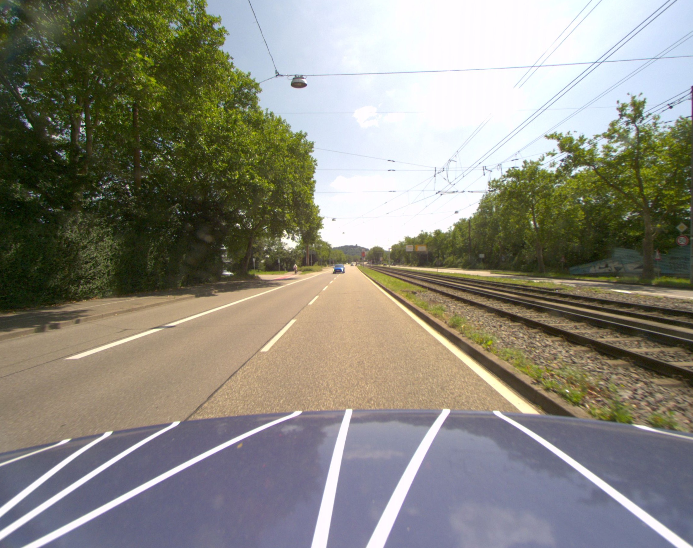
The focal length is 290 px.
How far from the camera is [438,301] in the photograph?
1168 centimetres

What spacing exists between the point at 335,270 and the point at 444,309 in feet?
119

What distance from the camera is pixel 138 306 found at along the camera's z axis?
40.6ft

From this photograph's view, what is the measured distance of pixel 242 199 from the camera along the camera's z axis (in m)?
17.8

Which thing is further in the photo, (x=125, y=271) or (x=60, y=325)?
(x=125, y=271)

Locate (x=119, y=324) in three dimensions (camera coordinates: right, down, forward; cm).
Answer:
(-733, 160, 943)

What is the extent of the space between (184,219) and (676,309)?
1010 inches

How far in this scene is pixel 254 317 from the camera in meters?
9.53

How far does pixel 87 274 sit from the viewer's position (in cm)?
1278

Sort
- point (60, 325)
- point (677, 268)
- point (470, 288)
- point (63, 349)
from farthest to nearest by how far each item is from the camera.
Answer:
1. point (677, 268)
2. point (470, 288)
3. point (60, 325)
4. point (63, 349)

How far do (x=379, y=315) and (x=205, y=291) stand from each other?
13.7 metres

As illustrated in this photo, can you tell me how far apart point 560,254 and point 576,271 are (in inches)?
153

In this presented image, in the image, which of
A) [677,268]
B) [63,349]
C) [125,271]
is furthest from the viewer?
[677,268]

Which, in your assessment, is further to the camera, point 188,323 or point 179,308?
point 179,308

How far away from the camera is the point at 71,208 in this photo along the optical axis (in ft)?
42.0

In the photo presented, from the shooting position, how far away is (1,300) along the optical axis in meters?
9.84

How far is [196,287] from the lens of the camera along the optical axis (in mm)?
21362

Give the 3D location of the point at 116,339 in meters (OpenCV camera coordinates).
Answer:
(-5.80, 1.63, 7.40)

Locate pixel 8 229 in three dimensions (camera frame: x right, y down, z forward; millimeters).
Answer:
(-11708, -1530, 10069)

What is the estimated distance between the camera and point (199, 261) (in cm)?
2239

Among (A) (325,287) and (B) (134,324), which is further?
(A) (325,287)

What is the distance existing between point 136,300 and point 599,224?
51127 mm

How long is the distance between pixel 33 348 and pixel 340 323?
7145 mm
